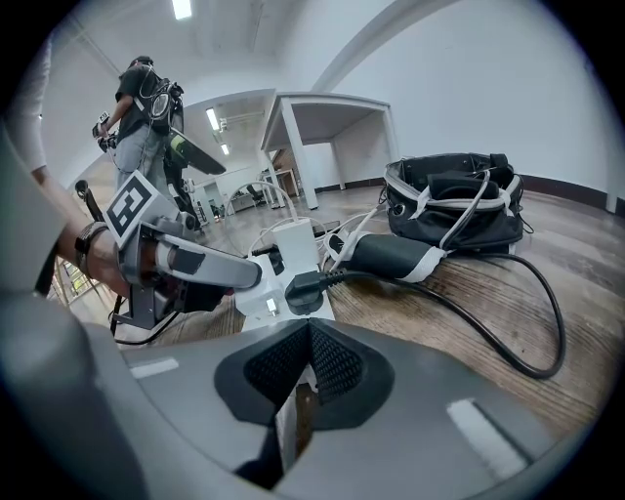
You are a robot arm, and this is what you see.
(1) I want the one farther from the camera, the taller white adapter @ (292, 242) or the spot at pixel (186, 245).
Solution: The taller white adapter @ (292, 242)
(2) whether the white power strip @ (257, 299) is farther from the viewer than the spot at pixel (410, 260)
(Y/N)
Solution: Y
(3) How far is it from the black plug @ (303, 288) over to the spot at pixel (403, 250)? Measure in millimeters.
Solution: 99 mm
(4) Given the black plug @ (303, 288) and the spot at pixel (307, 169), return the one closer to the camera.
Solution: The black plug @ (303, 288)
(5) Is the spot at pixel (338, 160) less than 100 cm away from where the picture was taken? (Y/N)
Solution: N
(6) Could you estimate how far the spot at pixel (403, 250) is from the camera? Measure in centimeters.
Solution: 11.8 cm
